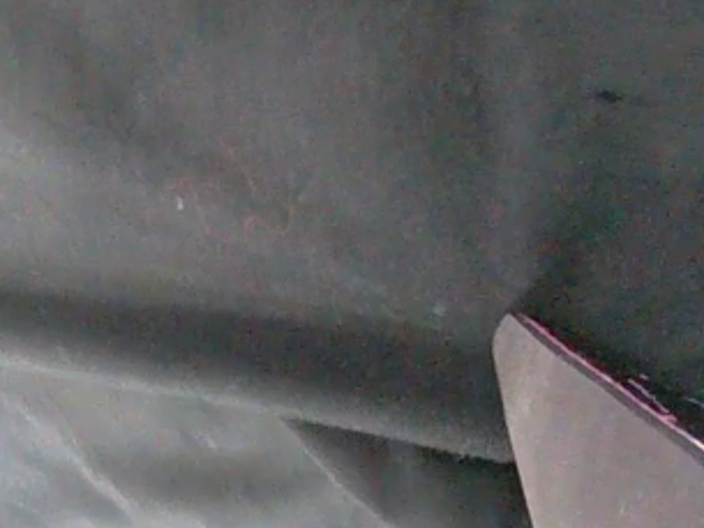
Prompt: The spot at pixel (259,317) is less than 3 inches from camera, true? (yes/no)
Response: No

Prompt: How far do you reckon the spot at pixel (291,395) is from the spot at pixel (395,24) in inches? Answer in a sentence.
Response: Going straight from the spot at pixel (291,395) to the spot at pixel (395,24) covers 3.4 inches.

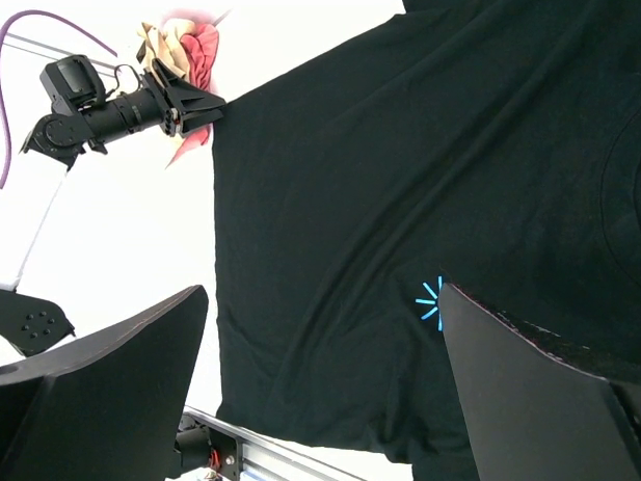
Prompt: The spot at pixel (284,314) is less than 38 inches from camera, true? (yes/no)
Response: Yes

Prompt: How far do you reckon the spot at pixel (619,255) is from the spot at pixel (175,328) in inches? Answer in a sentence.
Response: Going straight from the spot at pixel (619,255) to the spot at pixel (175,328) covers 12.6 inches.

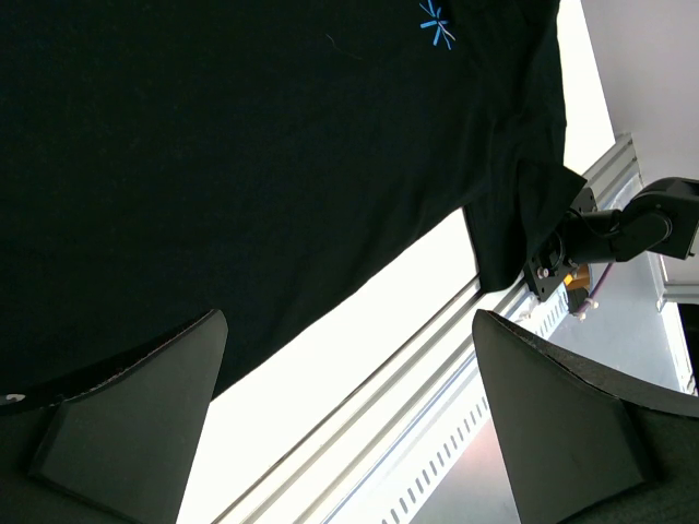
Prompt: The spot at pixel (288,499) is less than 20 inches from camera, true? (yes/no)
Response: Yes

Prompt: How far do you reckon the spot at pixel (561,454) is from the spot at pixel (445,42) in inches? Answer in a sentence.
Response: Going straight from the spot at pixel (561,454) to the spot at pixel (445,42) covers 16.1 inches.

